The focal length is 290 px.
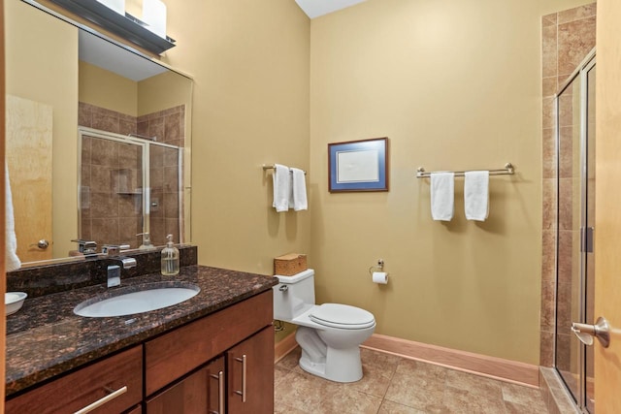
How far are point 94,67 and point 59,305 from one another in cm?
93

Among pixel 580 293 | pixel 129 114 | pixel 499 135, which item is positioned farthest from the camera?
pixel 499 135

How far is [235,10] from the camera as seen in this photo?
1.82 metres

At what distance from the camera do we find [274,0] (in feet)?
7.20

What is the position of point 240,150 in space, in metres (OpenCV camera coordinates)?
(-0.46, -0.37, 1.86)

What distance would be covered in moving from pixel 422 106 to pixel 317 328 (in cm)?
183

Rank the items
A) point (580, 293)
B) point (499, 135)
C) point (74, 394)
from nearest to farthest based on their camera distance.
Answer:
point (74, 394), point (580, 293), point (499, 135)

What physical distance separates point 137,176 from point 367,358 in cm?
204

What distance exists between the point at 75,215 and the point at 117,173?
24 centimetres

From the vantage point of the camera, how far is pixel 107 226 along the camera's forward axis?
122 centimetres

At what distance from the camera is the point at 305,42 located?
2.62 meters

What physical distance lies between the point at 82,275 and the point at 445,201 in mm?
2099

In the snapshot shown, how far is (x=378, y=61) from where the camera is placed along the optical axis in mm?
2400

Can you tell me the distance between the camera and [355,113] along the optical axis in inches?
97.8

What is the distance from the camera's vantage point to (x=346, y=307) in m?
2.15

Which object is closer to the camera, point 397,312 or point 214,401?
point 214,401

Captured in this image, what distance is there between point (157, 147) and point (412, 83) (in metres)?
1.91

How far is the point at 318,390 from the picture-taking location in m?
1.86

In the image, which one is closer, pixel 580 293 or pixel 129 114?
pixel 129 114

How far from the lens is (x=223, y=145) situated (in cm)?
174

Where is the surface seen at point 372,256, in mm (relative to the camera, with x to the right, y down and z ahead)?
(519, 417, 2420)

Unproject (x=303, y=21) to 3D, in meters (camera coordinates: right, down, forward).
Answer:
(-0.07, -1.67, 2.58)

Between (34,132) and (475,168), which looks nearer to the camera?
(34,132)
